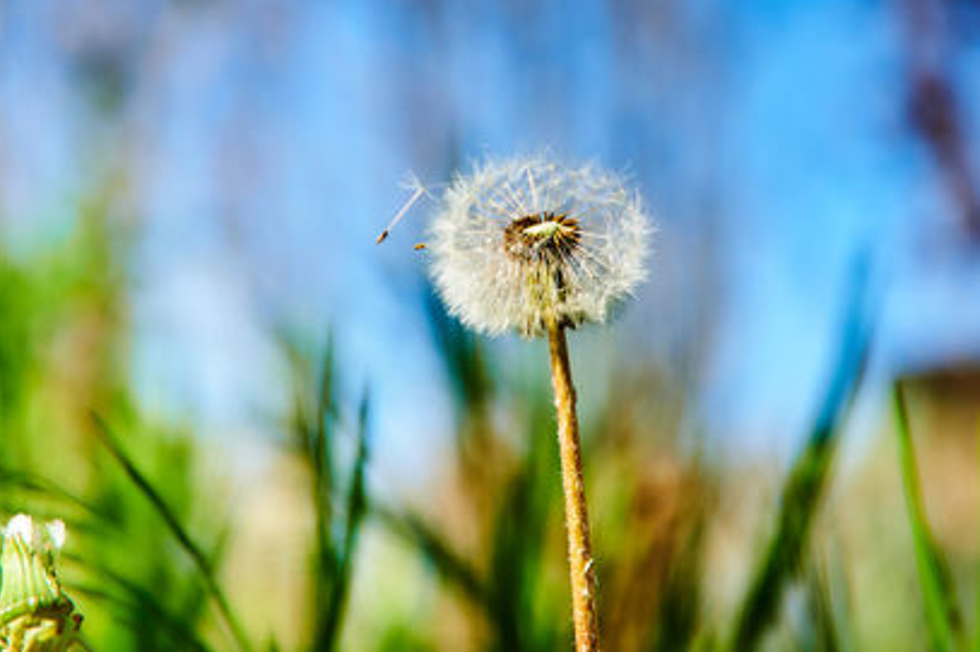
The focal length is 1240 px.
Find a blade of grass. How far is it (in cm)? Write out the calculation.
Pixel: (807, 479)
Endpoints: (745, 648), (865, 282)
Apparent span = sqrt((865 - 745)**2 + (648 - 282)**2) = 385 px
True span ~ 8.6 cm
Depth = focal length * true span / apparent span = 1240 * 8.6 / 385 = 27.7 cm
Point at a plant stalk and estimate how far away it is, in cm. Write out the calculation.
Pixel: (574, 496)
Endpoints: (557, 326), (588, 650)
Apparent span = sqrt((588 - 557)**2 + (650 - 326)**2) = 325 px
True span ~ 5.4 cm
Depth = focal length * true span / apparent span = 1240 * 5.4 / 325 = 20.6 cm
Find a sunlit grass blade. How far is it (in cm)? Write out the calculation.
Pixel: (925, 544)
Endpoints: (894, 388), (949, 650)
Apparent span = sqrt((949 - 894)**2 + (650 - 388)**2) = 268 px
True span ~ 5.2 cm
Depth = focal length * true span / apparent span = 1240 * 5.2 / 268 = 24.1 cm
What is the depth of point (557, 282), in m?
0.244
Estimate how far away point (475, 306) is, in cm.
25.7
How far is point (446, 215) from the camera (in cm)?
28.7
